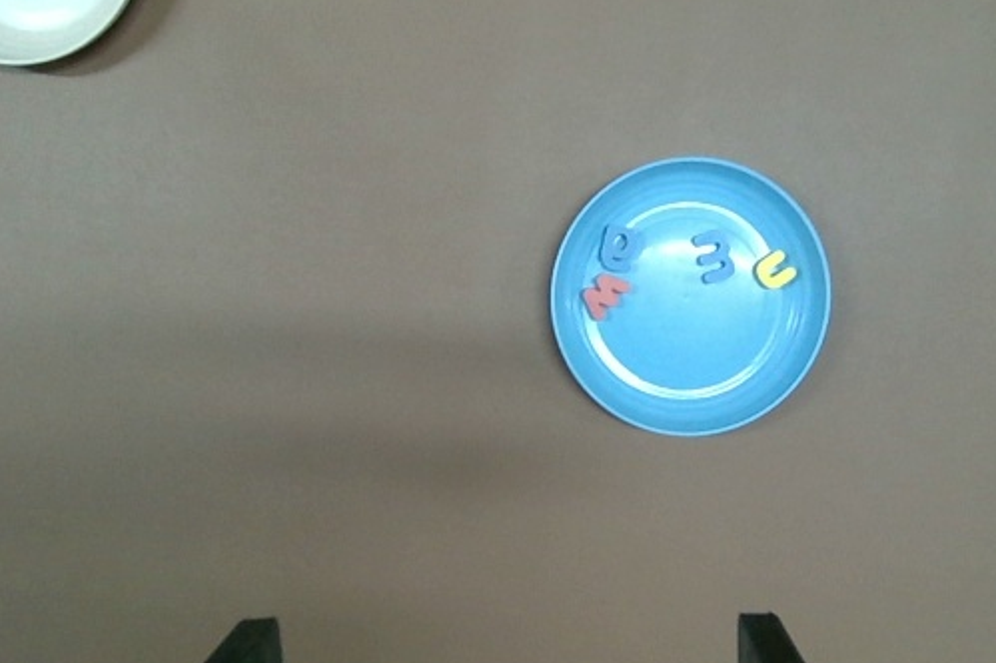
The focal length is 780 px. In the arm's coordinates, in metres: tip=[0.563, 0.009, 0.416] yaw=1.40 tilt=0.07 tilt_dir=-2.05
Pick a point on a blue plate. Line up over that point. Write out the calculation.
Blue plate: pixel (689, 364)
Going straight down, the gripper lands at: (578, 374)
Offset right in the picture ~ 0.081 m
Offset up in the picture ~ 0.005 m
Picture right, in the arm's axes = (cos(yaw), sin(yaw)) = (cos(1.40), sin(1.40)) = (0.170, 0.985)
Picture up, in the arm's axes = (-sin(yaw), cos(yaw)) = (-0.985, 0.170)
Move = offset right * picture right + offset up * picture up = 0.081 * (0.170, 0.985) + 0.005 * (-0.985, 0.170) = (0.009, 0.081) m
Goal = tip + move = (0.563, 0.009) + (0.009, 0.081) = (0.572, 0.090) m
Distance to move = sqrt(0.009**2 + 0.081**2) = 0.081 m
Lined up to begin with (within 0.02 m)? 0.081 >= 0.02, so no
